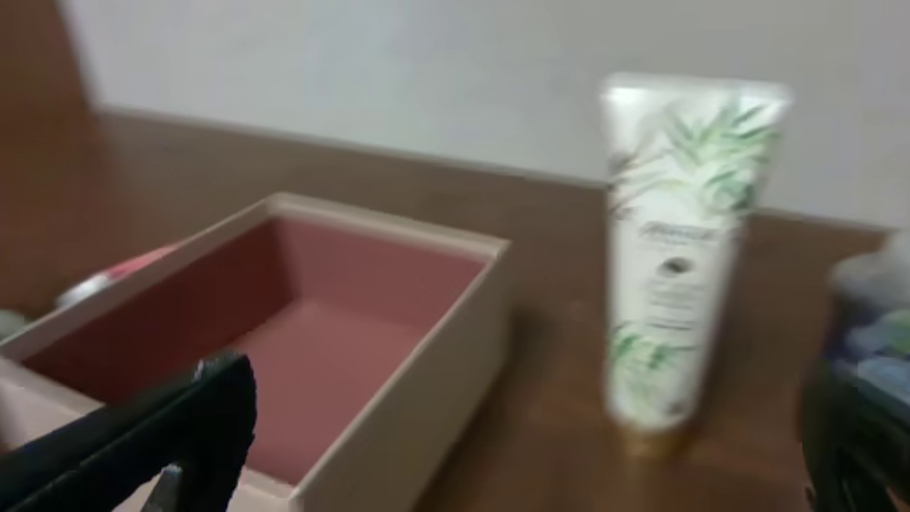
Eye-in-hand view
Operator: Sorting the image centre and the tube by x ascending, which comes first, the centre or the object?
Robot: The centre.
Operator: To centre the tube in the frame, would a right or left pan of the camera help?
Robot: Right.
